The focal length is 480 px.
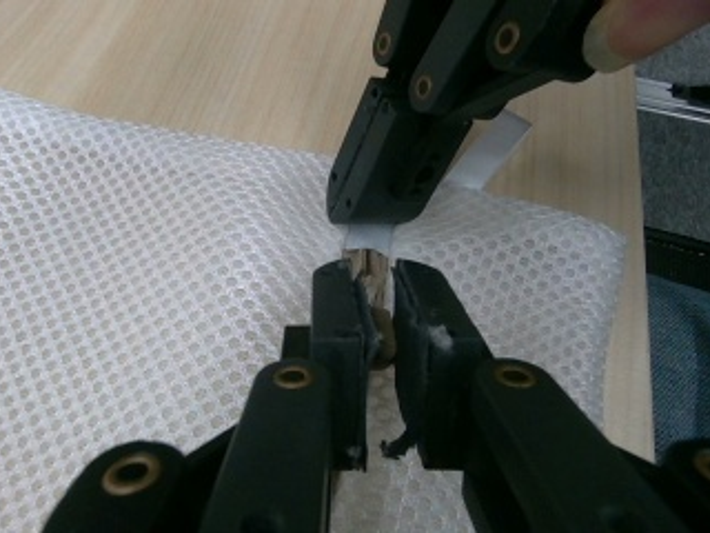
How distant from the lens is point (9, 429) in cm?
11.3

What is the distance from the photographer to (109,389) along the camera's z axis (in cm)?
11.9

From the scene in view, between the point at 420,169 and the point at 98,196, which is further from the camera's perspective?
the point at 98,196

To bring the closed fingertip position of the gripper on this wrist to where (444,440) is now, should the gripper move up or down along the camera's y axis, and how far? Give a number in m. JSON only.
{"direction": "down", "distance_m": 0.020}

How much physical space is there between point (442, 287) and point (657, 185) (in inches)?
41.30

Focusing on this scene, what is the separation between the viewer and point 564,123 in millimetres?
172

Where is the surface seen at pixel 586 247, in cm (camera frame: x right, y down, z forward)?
(6.2, -0.5, 13.1)

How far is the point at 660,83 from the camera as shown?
1.046m

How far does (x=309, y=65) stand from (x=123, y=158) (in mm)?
76

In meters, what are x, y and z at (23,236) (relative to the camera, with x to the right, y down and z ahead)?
(-0.096, -0.009, 0.134)

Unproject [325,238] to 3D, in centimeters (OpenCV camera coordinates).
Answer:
(-0.9, -0.8, 13.7)

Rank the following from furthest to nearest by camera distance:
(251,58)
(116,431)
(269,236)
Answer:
(251,58) → (269,236) → (116,431)

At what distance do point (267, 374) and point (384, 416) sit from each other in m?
0.039

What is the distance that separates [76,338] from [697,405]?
0.706ft

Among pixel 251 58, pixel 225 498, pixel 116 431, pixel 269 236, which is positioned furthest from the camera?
pixel 251 58

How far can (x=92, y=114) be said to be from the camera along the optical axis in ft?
0.519

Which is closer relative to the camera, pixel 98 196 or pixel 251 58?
pixel 98 196

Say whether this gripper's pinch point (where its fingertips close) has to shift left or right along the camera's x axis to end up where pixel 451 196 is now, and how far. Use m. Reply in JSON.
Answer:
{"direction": "right", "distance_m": 0.023}

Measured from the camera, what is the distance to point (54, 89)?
0.528ft

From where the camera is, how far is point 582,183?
0.529 feet

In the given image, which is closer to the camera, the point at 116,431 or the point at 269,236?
the point at 116,431

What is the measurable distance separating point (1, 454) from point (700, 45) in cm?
144.1

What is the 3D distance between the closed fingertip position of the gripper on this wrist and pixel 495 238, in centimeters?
4.2

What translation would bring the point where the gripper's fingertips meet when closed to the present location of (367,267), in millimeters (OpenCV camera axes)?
(-2, -7, 6)

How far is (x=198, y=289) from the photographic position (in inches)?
5.14

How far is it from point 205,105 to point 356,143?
7.3cm

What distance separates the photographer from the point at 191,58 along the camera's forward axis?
0.174 metres
